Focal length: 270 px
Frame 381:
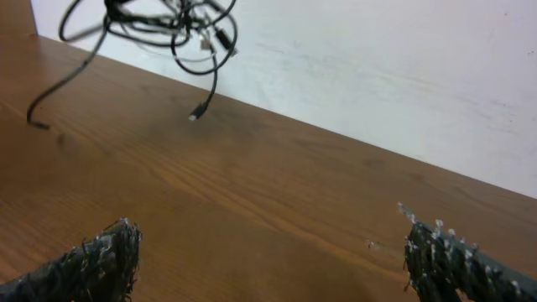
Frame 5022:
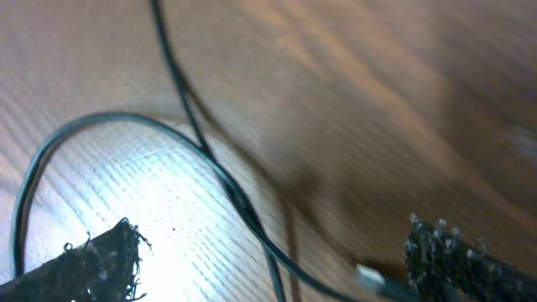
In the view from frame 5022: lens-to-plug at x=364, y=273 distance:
15.7 centimeters.
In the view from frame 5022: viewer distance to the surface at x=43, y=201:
17.6 centimeters.
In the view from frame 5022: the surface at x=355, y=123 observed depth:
16.2 centimeters.
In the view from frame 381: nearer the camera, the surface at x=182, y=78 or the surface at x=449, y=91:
The surface at x=449, y=91.
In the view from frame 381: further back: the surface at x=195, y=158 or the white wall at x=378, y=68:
The white wall at x=378, y=68.
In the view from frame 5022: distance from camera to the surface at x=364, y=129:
16.1 centimeters.
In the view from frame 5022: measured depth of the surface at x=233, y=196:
16.6 centimeters.
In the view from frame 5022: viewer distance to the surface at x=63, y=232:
17.4 centimeters.
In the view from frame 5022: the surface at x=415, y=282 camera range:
8.6 centimeters.
